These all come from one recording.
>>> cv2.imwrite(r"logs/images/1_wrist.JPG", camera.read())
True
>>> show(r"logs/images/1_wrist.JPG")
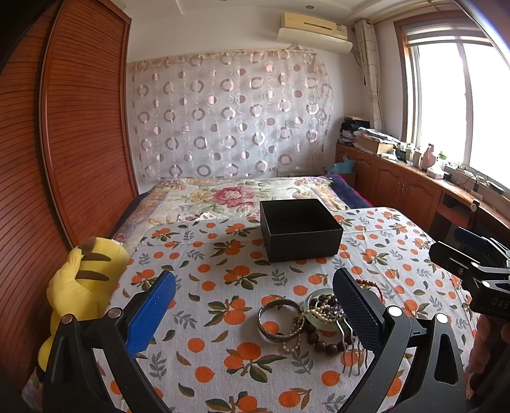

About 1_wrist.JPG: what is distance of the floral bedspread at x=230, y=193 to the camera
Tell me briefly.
Estimated at 1.28m.
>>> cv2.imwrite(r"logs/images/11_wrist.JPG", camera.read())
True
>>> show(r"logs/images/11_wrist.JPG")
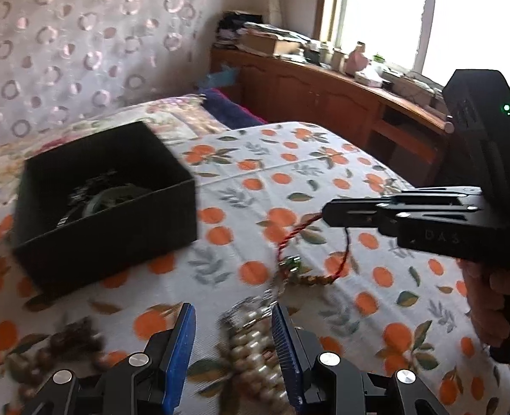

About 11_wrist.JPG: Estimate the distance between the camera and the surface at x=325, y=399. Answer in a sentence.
That's 0.06m.
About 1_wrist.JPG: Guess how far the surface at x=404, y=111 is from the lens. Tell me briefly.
Looks like 1.34m.
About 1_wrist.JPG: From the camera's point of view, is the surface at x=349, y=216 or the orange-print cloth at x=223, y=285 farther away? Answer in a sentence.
The surface at x=349, y=216, it's more distant.
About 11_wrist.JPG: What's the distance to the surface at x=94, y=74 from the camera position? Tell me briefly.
1.46m.
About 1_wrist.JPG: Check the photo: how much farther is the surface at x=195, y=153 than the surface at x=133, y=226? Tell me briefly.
1.23m farther.
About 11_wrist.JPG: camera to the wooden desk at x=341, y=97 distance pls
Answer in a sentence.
The wooden desk at x=341, y=97 sits about 1.26m away.
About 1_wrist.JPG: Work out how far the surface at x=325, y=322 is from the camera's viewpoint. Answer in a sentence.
It's roughly 0.19m from the lens.
